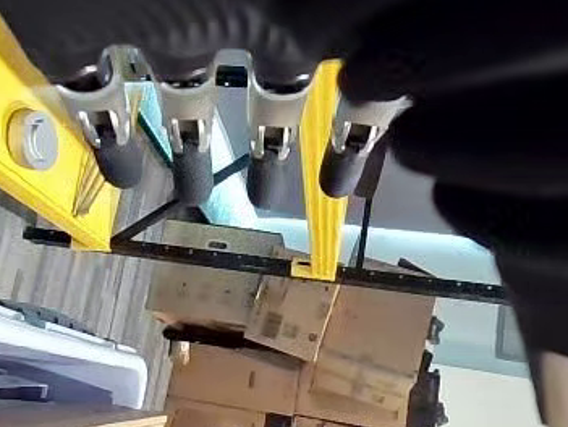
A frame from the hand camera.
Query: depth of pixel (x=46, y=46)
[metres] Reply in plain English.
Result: Along the camera's viewing axis, pixel (x=46, y=46) is 0.10 m out.
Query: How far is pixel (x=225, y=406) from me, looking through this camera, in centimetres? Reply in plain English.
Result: Relative to the camera, pixel (x=225, y=406) sits at a depth of 161 cm.
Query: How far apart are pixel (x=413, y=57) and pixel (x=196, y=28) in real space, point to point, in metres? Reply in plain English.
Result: The estimated distance from pixel (x=196, y=28) to pixel (x=413, y=57) is 0.03 m.
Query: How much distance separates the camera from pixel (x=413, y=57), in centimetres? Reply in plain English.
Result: The distance from the camera to pixel (x=413, y=57) is 7 cm.
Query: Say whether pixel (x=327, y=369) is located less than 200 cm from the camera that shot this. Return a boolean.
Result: True
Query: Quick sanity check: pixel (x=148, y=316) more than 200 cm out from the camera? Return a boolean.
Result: False
